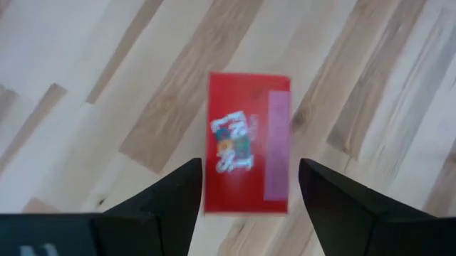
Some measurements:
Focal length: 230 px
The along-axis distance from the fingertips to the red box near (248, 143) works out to 0.9 cm.
